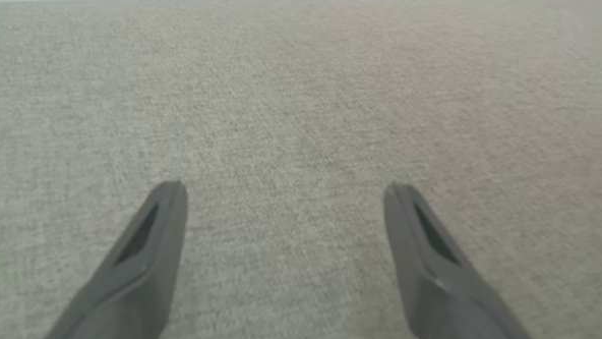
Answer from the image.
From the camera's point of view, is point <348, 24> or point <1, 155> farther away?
Depth comparison of point <1, 155> and point <348, 24>: the farther is point <348, 24>.
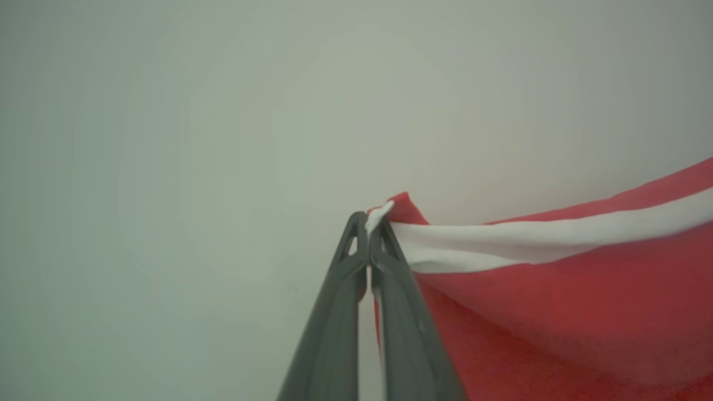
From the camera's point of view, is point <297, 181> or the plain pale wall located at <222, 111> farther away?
Depth comparison of the plain pale wall located at <222, 111> and point <297, 181>: the farther is point <297, 181>.
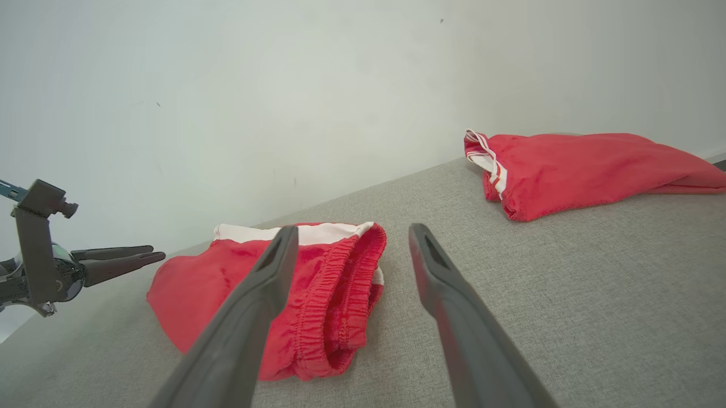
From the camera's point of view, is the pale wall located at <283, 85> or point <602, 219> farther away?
Depth comparison of point <602, 219> and the pale wall located at <283, 85>: the farther is the pale wall located at <283, 85>.
